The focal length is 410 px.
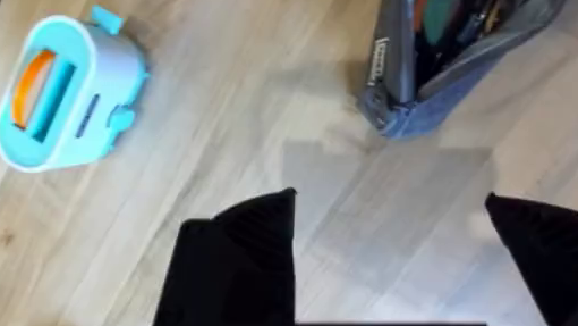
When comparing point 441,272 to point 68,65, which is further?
point 441,272

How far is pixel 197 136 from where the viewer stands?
16.64 inches

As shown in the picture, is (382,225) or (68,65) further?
(382,225)

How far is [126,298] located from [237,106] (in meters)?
0.250

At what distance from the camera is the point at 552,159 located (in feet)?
1.183

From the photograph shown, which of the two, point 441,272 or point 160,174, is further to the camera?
point 160,174

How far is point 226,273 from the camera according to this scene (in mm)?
136

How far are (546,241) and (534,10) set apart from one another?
18.1 centimetres

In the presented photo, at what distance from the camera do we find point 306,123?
1.309ft

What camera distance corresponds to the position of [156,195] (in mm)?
439

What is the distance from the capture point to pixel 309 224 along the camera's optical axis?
40.8 centimetres

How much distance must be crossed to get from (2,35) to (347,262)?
0.440 m

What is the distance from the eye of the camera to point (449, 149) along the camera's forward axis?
37.6 cm

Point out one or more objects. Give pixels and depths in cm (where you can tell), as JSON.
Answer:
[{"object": "bag", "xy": [453, 51]}, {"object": "toy toaster", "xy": [65, 86], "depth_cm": 34.8}]

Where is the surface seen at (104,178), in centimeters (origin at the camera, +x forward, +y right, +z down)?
(44.9, -19.8, 1.7)

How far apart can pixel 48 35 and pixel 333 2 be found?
24.2 centimetres

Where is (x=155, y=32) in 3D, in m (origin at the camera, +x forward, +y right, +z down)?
(0.420, -0.132, -0.129)

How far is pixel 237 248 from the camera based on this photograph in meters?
0.147
